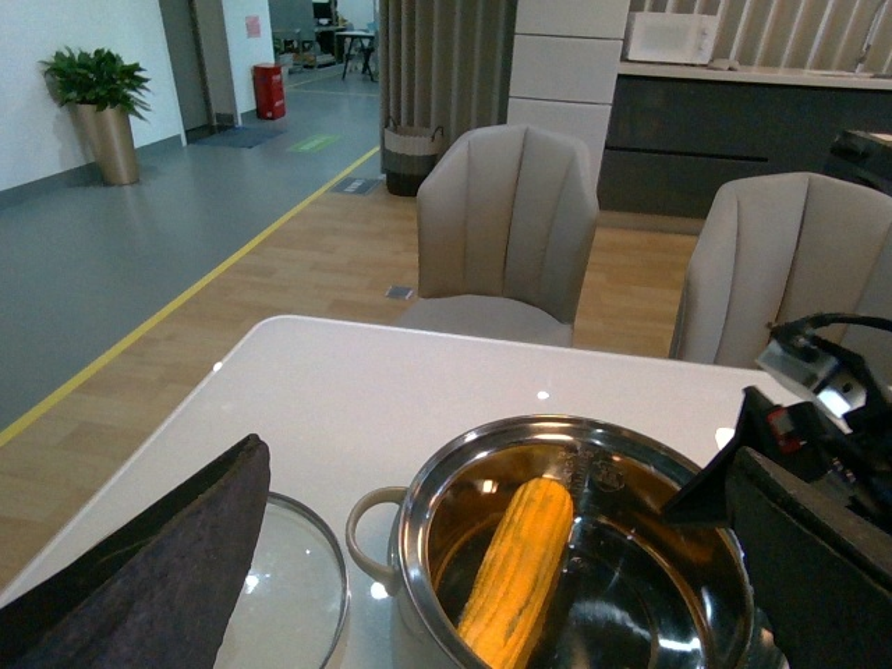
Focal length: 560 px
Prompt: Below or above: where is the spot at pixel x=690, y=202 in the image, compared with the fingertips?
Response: above

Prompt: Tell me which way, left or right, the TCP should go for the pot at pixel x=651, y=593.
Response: right

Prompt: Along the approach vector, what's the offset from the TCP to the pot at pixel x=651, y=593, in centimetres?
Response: 19.1 cm

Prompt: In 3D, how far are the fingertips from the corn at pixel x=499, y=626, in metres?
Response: 0.285 m

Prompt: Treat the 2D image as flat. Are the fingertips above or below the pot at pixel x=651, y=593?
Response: above

